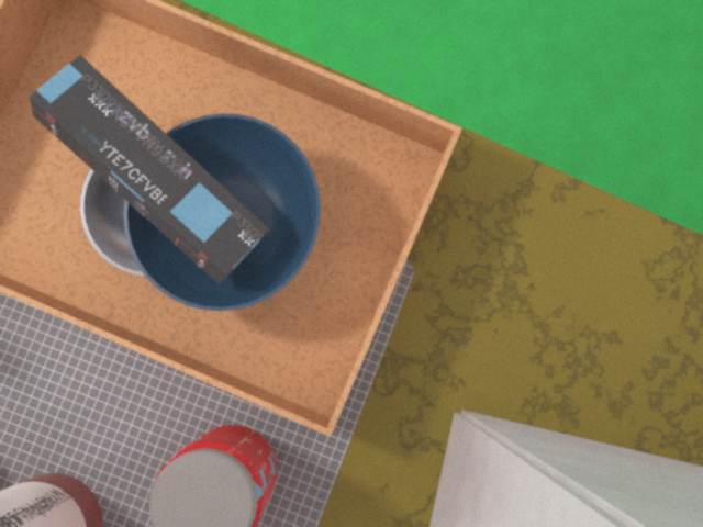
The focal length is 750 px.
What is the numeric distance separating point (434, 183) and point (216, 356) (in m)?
0.236

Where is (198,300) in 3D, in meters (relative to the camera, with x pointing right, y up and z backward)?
(-0.119, -0.029, -0.585)

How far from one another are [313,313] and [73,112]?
0.251m

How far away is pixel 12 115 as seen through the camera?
0.666m

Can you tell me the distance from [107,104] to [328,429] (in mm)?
292

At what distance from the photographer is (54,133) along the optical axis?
22.32 inches

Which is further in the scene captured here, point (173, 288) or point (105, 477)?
point (105, 477)

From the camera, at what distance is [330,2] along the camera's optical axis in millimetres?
1567

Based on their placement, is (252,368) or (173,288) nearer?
(173,288)

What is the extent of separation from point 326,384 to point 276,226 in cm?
14.2

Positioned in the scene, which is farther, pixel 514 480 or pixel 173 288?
pixel 173 288

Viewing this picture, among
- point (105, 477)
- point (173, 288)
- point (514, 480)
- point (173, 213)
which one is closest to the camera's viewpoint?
point (514, 480)

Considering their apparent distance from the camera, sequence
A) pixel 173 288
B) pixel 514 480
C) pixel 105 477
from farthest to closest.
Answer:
pixel 105 477
pixel 173 288
pixel 514 480

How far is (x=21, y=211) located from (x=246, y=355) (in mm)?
234

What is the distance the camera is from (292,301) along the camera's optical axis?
0.651 m

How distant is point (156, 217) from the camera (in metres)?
0.560

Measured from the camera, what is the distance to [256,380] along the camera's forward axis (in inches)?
25.36

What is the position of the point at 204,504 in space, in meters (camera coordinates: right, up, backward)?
(-0.098, -0.162, -0.506)

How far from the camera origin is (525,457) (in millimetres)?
410

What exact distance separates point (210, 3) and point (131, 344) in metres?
1.166

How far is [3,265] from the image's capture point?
65.3 cm

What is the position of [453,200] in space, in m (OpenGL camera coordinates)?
(0.089, 0.056, -0.664)

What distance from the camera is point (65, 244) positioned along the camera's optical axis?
655mm
